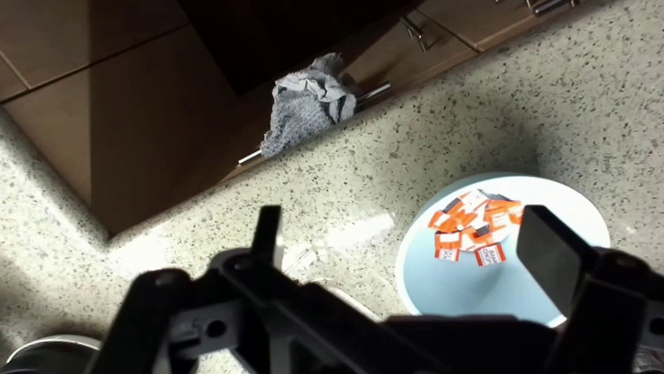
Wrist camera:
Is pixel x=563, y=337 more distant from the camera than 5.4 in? No
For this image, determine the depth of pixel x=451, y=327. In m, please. 0.096
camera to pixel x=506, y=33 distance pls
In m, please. 0.488
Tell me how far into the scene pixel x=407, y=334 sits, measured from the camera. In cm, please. 9.2
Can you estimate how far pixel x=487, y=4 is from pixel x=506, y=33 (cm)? 18.2
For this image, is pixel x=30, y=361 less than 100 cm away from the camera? Yes
